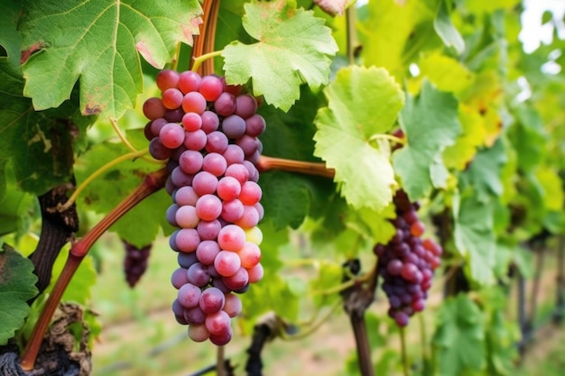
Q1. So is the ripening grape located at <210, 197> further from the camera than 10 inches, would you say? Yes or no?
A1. Yes

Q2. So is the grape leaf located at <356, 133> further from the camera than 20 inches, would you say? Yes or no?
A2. Yes

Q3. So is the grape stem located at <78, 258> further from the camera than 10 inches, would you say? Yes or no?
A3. Yes

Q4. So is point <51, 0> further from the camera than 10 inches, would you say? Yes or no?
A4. Yes

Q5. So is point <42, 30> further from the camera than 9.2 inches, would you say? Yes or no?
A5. Yes

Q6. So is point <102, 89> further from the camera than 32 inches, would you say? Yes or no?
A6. No

